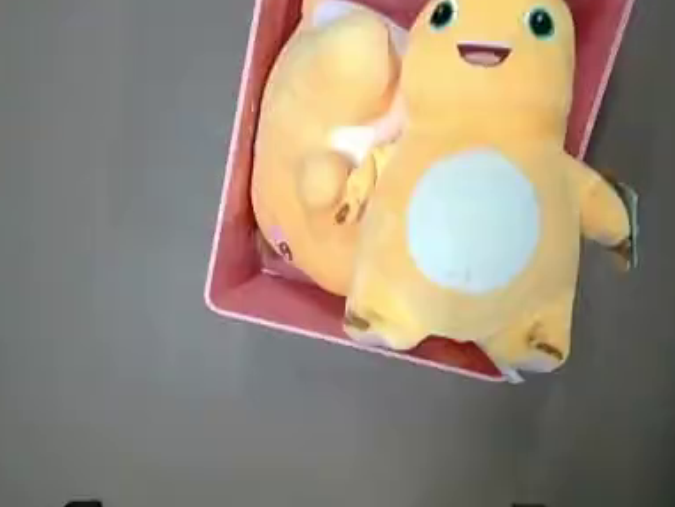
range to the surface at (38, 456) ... 26.9 inches
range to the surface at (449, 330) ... 17.0 inches
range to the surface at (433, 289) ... 16.3 inches
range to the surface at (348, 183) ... 18.2 inches
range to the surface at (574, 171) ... 17.2 inches
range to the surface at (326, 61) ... 17.5 inches
